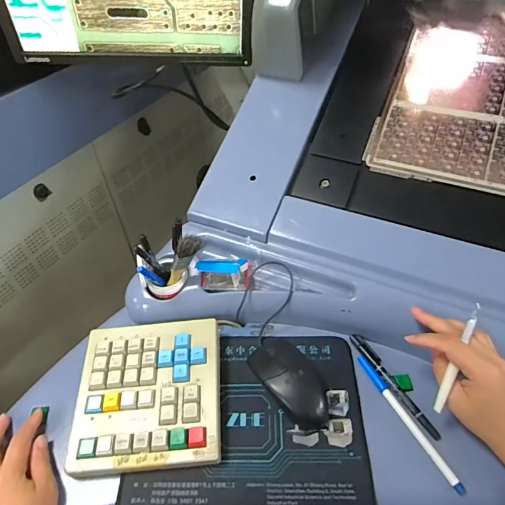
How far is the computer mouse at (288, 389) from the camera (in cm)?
45.0
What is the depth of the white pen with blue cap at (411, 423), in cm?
42.5
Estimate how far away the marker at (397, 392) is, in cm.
45.2
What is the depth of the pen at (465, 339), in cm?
39.3
